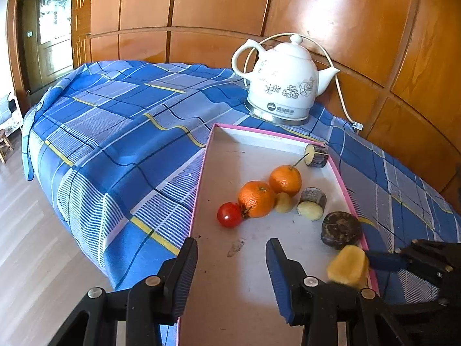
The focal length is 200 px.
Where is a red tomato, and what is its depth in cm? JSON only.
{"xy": [229, 215], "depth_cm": 19.1}
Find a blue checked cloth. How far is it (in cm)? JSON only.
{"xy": [114, 142], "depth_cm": 25.9}
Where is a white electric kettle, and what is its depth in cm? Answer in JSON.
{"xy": [285, 79], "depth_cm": 32.7}
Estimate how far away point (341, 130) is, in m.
0.431
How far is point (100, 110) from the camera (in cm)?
35.0
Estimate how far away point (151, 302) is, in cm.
6.4
